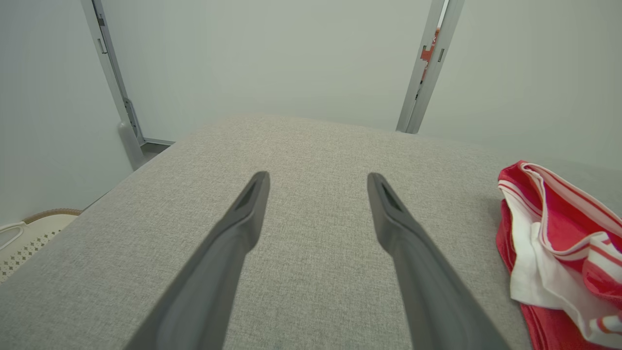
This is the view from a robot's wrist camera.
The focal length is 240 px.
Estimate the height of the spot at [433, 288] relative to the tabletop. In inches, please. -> It's 5.4 inches up.
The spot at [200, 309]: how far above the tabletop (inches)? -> It's 5.1 inches up.
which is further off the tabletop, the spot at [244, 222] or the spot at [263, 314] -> It's the spot at [244, 222].
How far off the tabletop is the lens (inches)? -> It's 7.6 inches up.
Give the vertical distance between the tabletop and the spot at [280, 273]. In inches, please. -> It's 0.0 inches up.
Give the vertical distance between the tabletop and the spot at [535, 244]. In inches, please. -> Its height is 1.2 inches.
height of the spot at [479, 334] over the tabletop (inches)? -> It's 5.5 inches up.
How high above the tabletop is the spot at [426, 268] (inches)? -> Its height is 5.4 inches.
